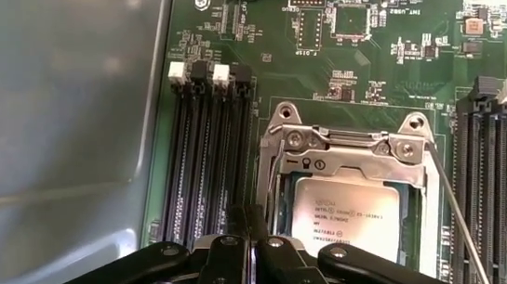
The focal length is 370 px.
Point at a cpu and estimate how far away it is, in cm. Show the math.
Position in the image: (344, 213)
Edge pixels: (292, 215), (399, 223)
Size in pixels = √((399 − 292)² + (223 − 215)²) = 107 px
True size ≈ 4.2 cm
Distance from the camera = focal length × true size / size in pixels = 370 × 4.2 / 107 = 14.5 cm
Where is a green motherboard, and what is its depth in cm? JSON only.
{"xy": [355, 36], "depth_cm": 16.8}
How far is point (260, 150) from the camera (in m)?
0.17
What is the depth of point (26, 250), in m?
0.10
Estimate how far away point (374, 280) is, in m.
0.09
